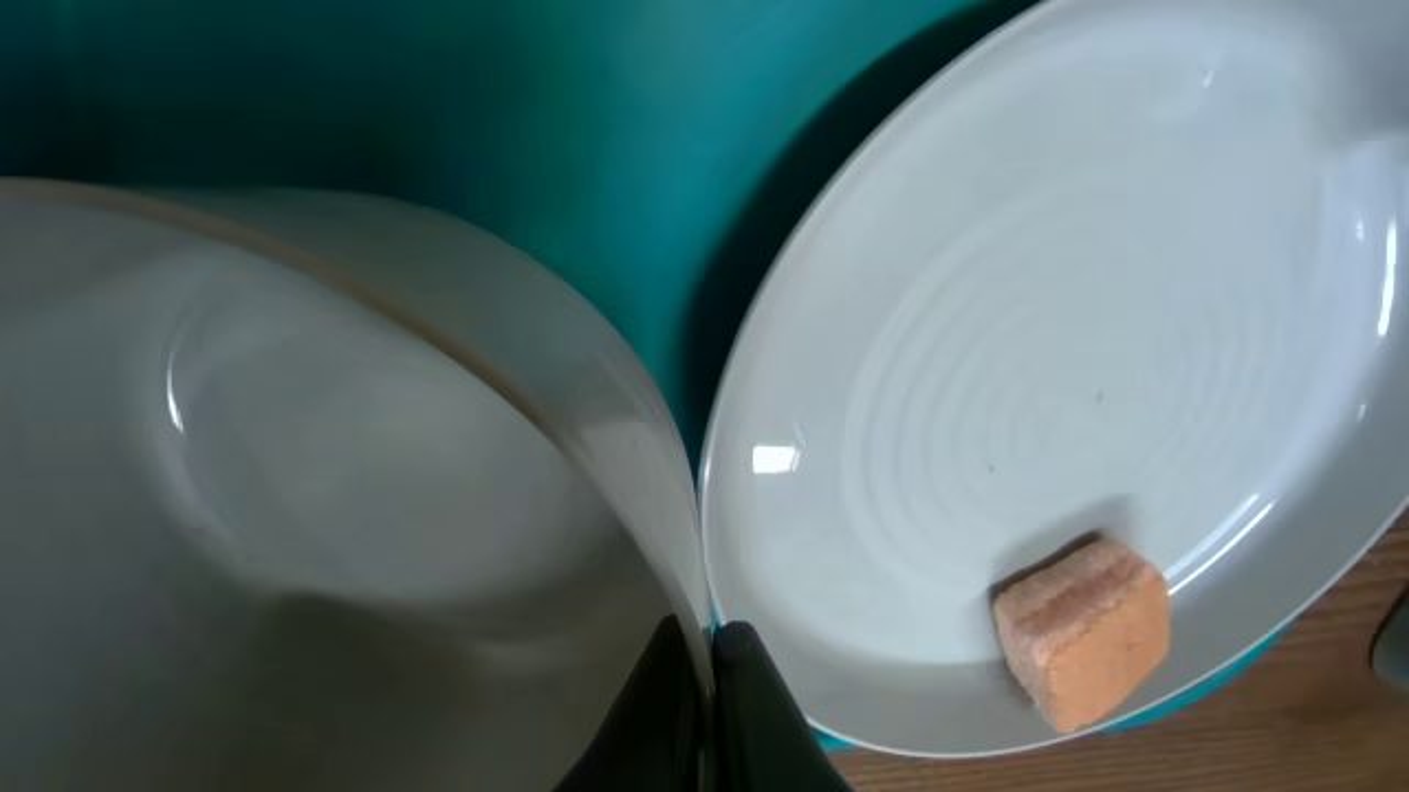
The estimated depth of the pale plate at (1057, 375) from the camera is 0.163 meters.
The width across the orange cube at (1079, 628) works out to 0.042 meters.
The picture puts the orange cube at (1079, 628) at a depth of 0.170 meters.
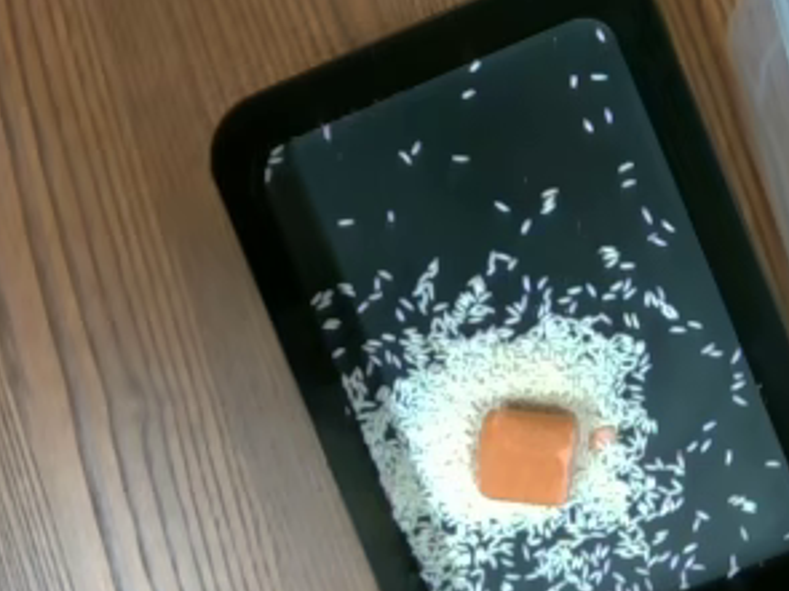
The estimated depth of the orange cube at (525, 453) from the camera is 0.356 meters.
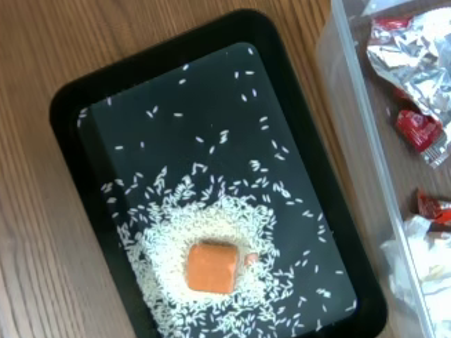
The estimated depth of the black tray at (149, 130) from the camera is 0.380 meters.
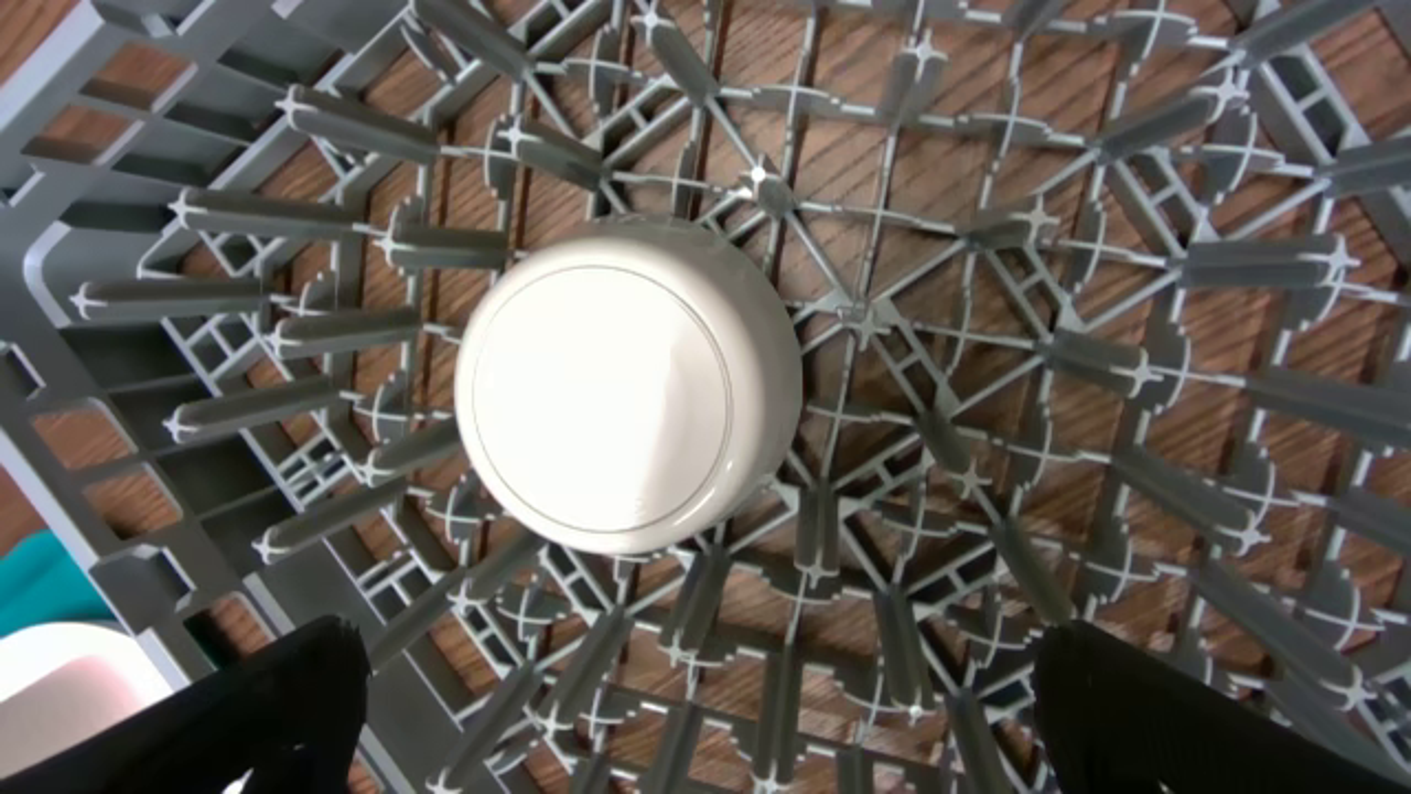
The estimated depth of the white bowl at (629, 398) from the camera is 0.216 meters.
